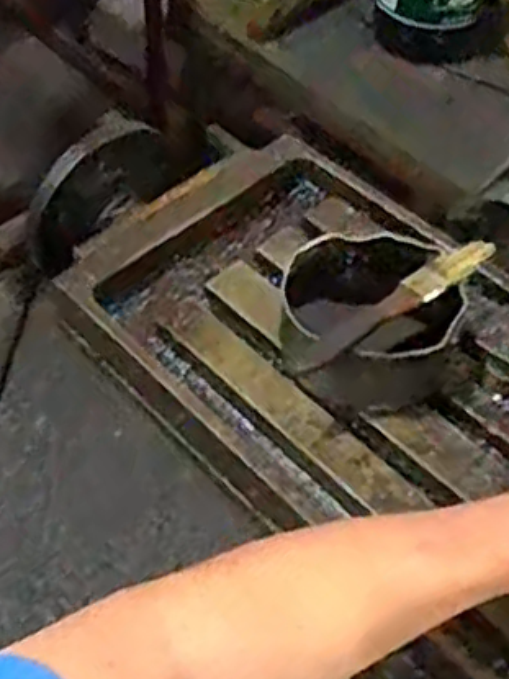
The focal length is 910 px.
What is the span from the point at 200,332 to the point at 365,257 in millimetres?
122

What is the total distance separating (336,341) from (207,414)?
9.5 cm

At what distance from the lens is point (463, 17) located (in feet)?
4.895

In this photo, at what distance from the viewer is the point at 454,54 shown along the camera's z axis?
5.090 ft

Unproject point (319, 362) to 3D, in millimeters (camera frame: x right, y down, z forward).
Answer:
(36, 12, 536)

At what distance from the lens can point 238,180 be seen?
706 millimetres

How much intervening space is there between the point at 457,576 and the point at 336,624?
6.7 centimetres

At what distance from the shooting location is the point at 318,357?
536 mm

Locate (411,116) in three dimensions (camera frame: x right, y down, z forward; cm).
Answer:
(27.4, -39.6, 160.9)

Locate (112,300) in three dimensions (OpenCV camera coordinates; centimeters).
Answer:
(-10.4, -2.9, 65.4)

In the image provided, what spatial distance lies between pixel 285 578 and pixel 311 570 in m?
0.013

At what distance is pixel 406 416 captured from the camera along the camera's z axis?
58.6cm

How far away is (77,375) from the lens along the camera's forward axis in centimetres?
159.2

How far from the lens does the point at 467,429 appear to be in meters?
0.586

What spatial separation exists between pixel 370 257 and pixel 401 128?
3.477 ft

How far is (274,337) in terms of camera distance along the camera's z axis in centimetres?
61.8

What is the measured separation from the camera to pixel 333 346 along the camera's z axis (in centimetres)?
53.6
